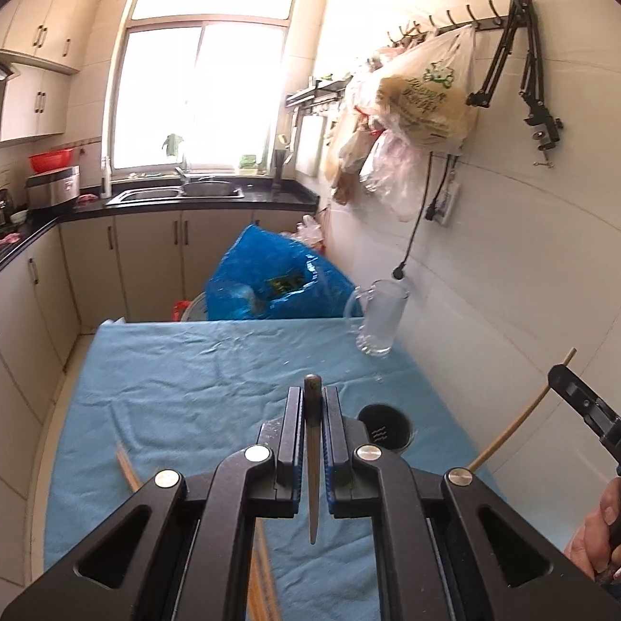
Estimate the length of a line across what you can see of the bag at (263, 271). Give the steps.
Real span ≈ 38.7 cm
Endpoints: (213, 272), (339, 270)
Apparent span = √((339 - 213)² + (272 - 270)²) = 126 px
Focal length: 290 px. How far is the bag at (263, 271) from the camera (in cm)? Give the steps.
Depth = focal length · real span / apparent span = 290 · 38.7 / 126 = 89.1 cm
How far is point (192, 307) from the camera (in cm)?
94.9
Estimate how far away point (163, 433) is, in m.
0.385
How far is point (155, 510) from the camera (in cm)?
5.2
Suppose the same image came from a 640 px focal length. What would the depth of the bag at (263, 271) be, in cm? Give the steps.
Depth = focal length · real span / apparent span = 640 · 38.7 / 126 = 196.6 cm
